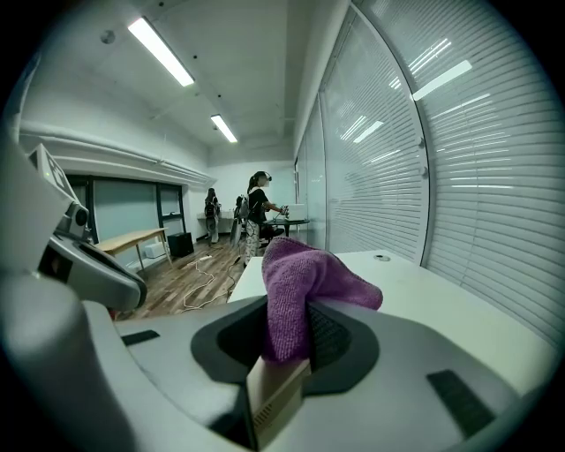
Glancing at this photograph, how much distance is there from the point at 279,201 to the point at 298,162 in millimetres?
1520

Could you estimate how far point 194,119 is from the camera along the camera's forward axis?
2.50 meters

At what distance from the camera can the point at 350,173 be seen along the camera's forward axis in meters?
0.85

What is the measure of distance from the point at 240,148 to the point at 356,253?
16.656 feet

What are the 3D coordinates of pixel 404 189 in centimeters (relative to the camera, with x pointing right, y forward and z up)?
(48.4, 41.4, 15.5)

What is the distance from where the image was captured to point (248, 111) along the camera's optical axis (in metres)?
2.75

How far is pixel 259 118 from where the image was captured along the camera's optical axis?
10.227 feet

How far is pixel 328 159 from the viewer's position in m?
1.24

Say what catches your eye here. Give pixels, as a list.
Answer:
- telephone (275,397)

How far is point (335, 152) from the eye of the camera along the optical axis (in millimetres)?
1074

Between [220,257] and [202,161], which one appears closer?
[220,257]

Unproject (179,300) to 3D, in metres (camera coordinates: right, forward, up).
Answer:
(-1.219, 1.206, -0.849)

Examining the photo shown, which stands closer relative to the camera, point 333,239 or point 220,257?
point 333,239

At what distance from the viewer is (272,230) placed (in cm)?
287.1

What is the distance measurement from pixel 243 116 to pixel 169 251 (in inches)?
157.77

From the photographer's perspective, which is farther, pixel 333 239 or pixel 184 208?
pixel 184 208

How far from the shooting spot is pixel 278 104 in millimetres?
2538

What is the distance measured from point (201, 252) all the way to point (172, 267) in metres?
0.92
